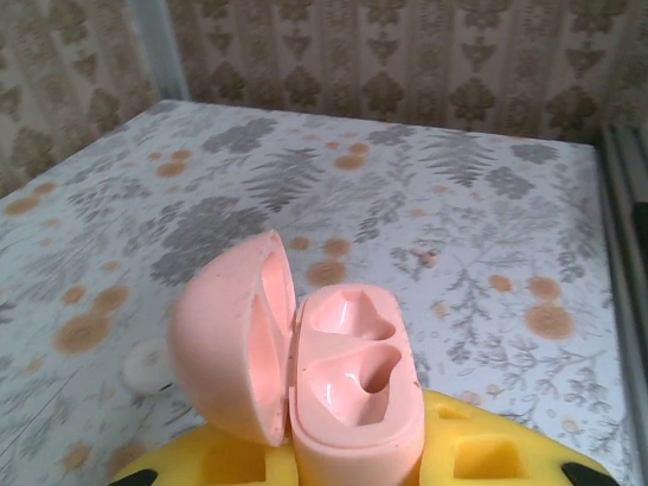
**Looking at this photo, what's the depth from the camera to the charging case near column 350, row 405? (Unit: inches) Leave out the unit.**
2.8

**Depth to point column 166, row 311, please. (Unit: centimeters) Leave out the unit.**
42.3

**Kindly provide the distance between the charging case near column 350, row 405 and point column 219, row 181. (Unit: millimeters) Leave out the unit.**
554

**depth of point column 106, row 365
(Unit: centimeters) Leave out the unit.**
38.0

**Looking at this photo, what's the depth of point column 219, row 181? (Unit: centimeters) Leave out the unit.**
59.8

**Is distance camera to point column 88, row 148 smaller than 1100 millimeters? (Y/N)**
Y

